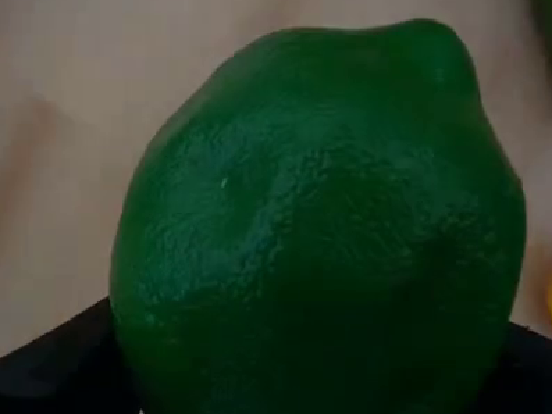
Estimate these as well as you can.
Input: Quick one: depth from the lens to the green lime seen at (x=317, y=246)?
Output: 6.2 cm
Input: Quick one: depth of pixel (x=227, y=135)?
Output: 6.5 cm
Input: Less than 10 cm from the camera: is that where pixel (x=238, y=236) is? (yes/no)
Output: yes
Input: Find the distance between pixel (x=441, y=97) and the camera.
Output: 7.0 cm
